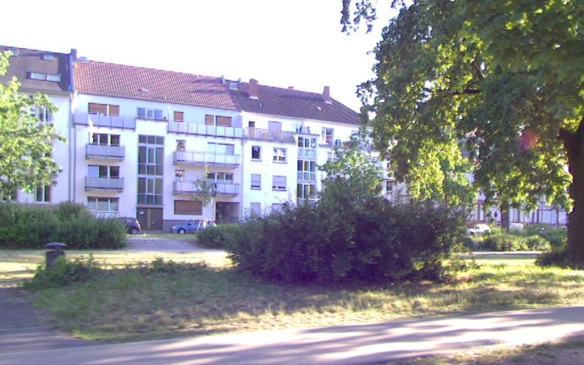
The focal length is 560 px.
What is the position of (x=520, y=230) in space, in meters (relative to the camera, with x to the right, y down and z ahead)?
(15.70, 3.23, 38.82)

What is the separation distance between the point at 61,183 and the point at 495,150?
143 ft

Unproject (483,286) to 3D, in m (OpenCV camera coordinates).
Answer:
(3.61, 1.88, 10.53)

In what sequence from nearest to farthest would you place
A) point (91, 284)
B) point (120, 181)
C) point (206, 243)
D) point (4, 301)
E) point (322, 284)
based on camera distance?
point (4, 301), point (91, 284), point (322, 284), point (206, 243), point (120, 181)

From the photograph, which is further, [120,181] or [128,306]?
[120,181]

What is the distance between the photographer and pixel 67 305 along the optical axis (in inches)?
285

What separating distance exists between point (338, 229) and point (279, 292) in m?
1.55

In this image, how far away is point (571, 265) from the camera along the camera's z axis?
14.8 meters

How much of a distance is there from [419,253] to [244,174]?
46.8 metres

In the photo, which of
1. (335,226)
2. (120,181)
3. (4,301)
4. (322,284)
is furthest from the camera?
(120,181)

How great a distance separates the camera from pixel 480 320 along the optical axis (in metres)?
7.42

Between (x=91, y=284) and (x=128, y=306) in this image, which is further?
(x=91, y=284)

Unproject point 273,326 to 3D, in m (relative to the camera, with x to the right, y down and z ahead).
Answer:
(-0.23, 1.70, 6.86)

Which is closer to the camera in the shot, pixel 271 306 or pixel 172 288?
pixel 271 306

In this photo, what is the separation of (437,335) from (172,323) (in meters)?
3.19

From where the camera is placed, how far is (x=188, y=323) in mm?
6947

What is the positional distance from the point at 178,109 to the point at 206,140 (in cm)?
389

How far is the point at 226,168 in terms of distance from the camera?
183ft

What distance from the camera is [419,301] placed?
892cm

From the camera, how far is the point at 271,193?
58.0 m

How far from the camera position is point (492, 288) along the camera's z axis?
33.7 ft

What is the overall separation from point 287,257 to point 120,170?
44874mm

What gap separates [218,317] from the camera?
7.32m
